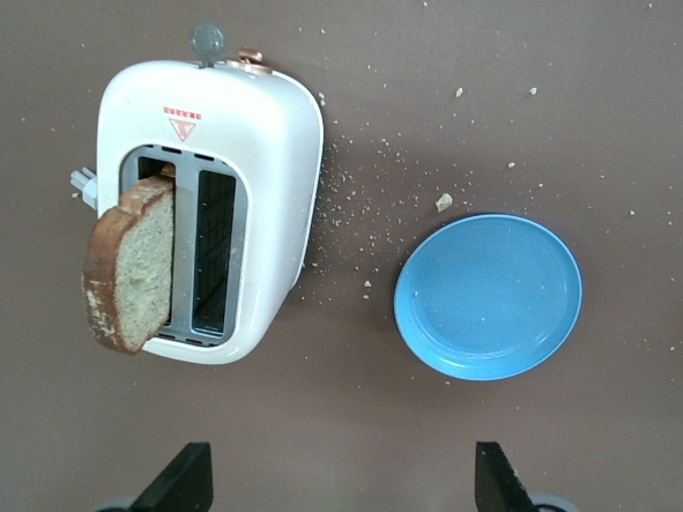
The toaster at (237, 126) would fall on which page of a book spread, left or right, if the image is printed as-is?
Left.
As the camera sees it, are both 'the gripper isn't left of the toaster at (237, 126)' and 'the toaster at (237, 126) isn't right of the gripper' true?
Yes.
